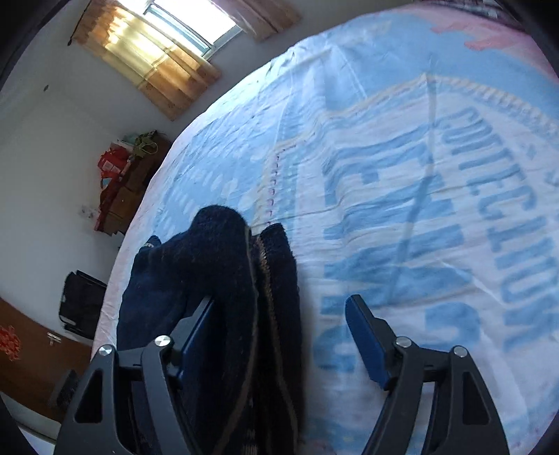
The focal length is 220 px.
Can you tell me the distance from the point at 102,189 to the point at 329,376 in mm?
2744

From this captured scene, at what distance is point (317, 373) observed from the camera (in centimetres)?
10.6

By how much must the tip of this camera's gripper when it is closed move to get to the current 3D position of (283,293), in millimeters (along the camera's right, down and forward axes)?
(0, -6, -6)

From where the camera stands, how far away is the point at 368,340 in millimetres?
78

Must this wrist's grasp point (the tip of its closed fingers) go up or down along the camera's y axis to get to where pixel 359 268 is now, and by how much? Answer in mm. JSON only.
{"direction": "up", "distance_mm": 20}

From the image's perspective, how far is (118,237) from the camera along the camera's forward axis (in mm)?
1741

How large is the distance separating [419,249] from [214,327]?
0.382 ft

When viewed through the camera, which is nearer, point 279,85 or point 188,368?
point 188,368

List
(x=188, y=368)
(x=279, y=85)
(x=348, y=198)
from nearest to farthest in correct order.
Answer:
(x=188, y=368)
(x=348, y=198)
(x=279, y=85)

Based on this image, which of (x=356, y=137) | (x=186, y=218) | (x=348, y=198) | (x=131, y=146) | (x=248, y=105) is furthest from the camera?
(x=131, y=146)

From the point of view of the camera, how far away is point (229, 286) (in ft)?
0.350

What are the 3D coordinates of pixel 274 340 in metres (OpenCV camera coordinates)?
(-0.004, 0.055, 0.110)

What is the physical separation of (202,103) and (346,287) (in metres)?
2.179

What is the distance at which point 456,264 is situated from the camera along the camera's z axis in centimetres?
8.3

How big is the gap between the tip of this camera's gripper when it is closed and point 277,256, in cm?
2.8

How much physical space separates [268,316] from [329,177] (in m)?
0.117

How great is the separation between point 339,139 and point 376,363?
18.1 centimetres

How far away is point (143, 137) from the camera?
5.981ft

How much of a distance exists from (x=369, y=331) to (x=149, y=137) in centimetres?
258.8

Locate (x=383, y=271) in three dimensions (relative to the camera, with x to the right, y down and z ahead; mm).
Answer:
(57, 17, 109)

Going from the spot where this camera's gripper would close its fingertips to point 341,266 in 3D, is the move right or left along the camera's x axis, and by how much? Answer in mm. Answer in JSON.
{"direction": "right", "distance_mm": 36}

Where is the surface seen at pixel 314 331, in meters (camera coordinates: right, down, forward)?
(0.020, 0.054, 0.120)

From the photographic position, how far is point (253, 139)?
297mm

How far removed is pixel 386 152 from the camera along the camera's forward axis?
14.0 centimetres

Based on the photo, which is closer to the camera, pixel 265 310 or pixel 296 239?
pixel 265 310

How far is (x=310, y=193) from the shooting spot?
0.173 metres

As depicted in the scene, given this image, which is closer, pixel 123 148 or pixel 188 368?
pixel 188 368
